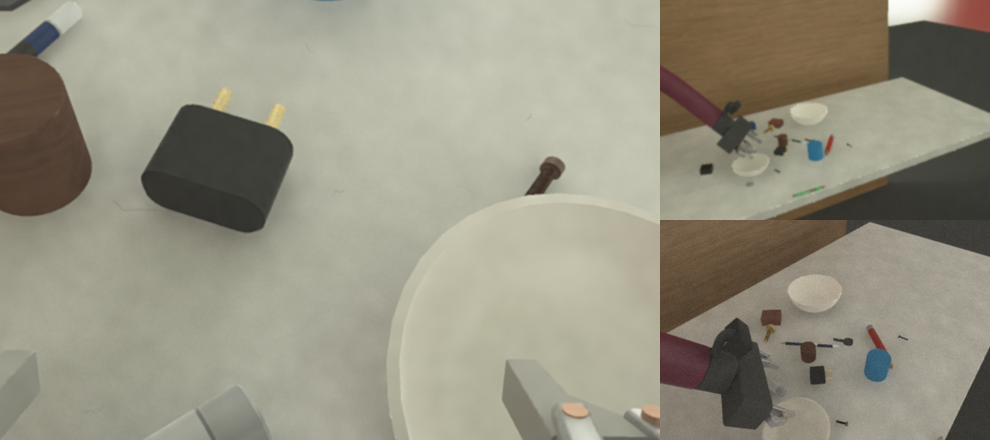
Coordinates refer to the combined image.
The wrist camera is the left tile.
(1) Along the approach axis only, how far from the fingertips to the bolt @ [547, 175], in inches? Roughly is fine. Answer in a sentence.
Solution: Moving straight along its axis, the tool tip reaches the level of the bolt @ [547, 175] after 3 inches.
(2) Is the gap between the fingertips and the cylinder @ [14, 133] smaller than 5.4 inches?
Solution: yes
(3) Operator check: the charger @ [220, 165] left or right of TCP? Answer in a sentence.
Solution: With the gripper as reference, the charger @ [220, 165] sits to the left.
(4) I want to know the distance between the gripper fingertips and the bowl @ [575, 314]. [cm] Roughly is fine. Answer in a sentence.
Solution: The distance separating the bowl @ [575, 314] from the fingertips is 10 centimeters.
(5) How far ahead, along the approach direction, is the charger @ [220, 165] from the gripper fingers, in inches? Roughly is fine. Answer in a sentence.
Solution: The remaining forward travel before the fingers are even with the charger @ [220, 165] is 2 inches.
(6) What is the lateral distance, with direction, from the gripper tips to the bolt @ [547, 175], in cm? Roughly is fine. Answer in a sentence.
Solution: Lining my fingers up with the bolt @ [547, 175] takes a sideways move of 9 centimeters right.
